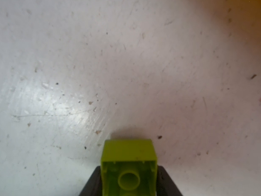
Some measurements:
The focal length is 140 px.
Straight-line range from the fingertips to the green brick near (128, 154): 19 mm.
